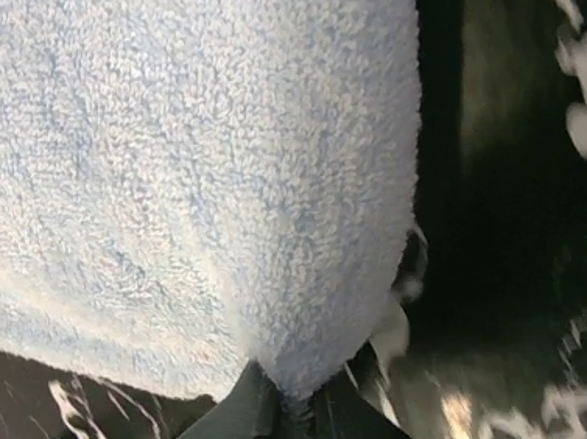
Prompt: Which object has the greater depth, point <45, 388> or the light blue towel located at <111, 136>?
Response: point <45, 388>

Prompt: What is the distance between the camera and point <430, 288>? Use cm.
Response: 12.5

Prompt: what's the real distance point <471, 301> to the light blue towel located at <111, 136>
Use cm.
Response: 8.9

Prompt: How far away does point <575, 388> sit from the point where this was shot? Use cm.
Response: 11.7

